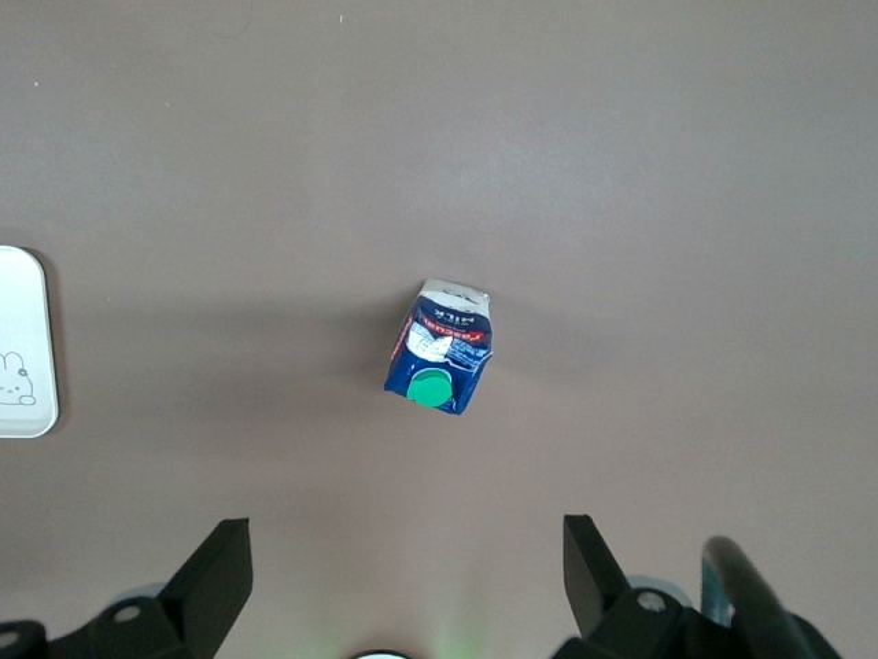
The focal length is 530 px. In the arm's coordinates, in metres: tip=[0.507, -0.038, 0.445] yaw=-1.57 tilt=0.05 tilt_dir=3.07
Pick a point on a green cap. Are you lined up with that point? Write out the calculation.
Green cap: at (431, 383)
Spot straight below the gripper: (425, 355)
Gap right in the picture ~ 0.004 m
Gap up in the picture ~ -0.022 m
Picture right, in the arm's axes = (cos(yaw), sin(yaw)) = (cos(-1.57), sin(-1.57)) = (0.001, -1.000)
Picture up, in the arm's axes = (-sin(yaw), cos(yaw)) = (1.000, 0.001)
Move = gap right * picture right + gap up * picture up = 0.004 * (0.001, -1.000) + (-0.022) * (1.000, 0.001) = (-0.022, -0.004) m
Target = tip + move = (0.507, -0.038) + (-0.022, -0.004) = (0.485, -0.042) m
Distance to move = sqrt((-0.022)**2 + (-0.004)**2) = 0.022 m
Lined up (within 0.02 m)? 0.022 >= 0.02, so no
